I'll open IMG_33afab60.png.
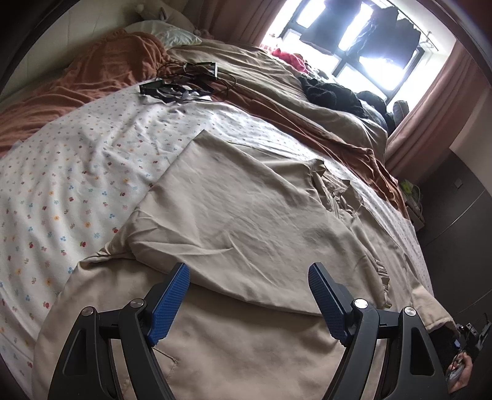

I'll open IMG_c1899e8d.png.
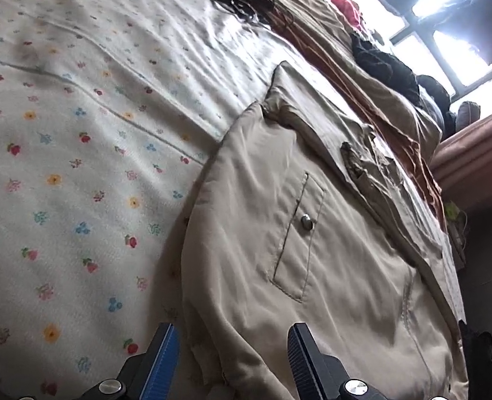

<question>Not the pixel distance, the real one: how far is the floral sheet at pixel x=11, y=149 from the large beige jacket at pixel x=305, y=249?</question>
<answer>About 217 millimeters, straight-line.</answer>
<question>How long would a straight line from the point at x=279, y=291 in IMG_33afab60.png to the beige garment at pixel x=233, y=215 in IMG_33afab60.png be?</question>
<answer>approx 114 millimeters</answer>
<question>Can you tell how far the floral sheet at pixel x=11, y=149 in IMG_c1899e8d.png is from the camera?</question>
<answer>About 117 millimeters.</answer>
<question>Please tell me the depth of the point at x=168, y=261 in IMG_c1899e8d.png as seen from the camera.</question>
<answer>155 millimeters, roughly.</answer>
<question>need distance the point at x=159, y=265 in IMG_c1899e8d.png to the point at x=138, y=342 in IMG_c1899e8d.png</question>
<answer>I get 44 millimeters.</answer>
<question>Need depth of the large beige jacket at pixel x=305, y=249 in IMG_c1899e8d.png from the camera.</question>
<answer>That's 233 millimeters.</answer>
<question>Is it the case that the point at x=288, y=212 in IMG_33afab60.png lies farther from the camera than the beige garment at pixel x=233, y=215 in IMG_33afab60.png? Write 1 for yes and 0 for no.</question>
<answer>1</answer>
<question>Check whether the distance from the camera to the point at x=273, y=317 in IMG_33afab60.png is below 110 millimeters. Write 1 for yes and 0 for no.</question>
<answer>0</answer>
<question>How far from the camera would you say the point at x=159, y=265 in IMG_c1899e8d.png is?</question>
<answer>The camera is 150 millimeters from the point at x=159, y=265 in IMG_c1899e8d.png.</answer>
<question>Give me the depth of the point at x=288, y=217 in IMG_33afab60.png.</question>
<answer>Around 305 millimeters.</answer>
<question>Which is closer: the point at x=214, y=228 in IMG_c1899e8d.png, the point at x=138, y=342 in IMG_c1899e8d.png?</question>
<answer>The point at x=138, y=342 in IMG_c1899e8d.png is in front.</answer>
